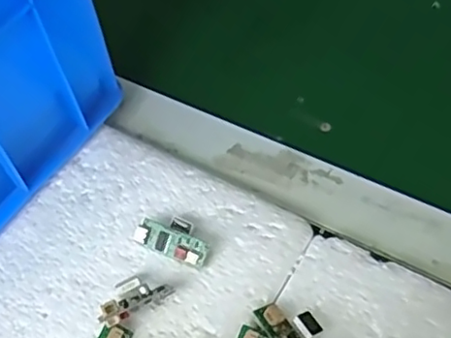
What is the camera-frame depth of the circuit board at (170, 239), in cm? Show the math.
Edges: (137, 225), (207, 254)
Real size across the line of sight ~ 4.0 cm
Size in pixels = sqrt((207 - 137)**2 + (254 - 225)**2) = 76 px
Focal length ~ 630 px
Depth = focal length * real size / size in pixels = 630 * 4.0 / 76 = 33.2 cm
